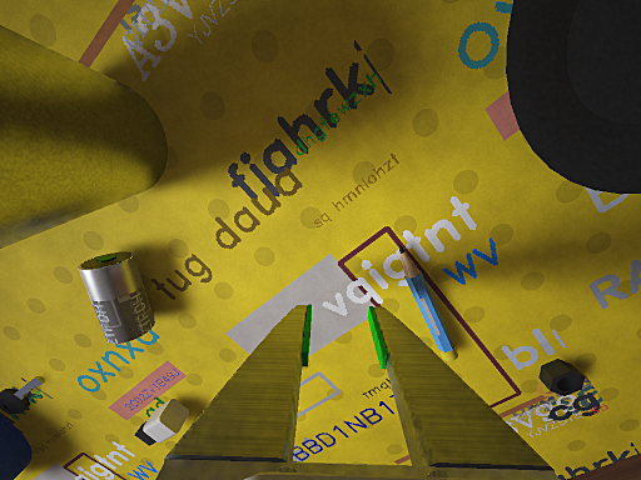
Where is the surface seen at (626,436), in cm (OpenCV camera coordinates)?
(23.0, 14.8, 19.0)

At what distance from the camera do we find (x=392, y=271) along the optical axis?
15.5 cm

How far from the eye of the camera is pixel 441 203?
0.457 feet

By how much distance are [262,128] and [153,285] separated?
125 millimetres

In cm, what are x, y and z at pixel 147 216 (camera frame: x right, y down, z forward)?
(-10.4, -1.4, 15.1)

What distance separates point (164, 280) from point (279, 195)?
0.320 feet

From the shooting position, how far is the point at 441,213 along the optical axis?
14.1cm

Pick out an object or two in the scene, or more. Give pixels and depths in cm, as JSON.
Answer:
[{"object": "pencil", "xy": [428, 308], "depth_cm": 15.1}, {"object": "key", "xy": [19, 398], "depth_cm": 20.7}, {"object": "battery", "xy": [118, 296], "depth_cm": 14.4}, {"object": "plug", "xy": [163, 423], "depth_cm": 18.6}, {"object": "nut", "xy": [558, 371], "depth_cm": 16.3}]

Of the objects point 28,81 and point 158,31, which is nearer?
point 28,81

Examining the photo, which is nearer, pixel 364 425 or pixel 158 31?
pixel 158 31

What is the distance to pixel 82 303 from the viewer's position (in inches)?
6.90

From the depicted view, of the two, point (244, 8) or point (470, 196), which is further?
point (470, 196)

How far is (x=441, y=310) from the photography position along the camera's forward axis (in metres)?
0.162

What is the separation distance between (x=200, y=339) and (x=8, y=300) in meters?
0.138

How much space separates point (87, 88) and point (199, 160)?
5.2cm

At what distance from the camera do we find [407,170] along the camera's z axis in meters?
0.135

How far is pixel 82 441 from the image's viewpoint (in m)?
0.227

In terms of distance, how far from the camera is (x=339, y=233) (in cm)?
14.8
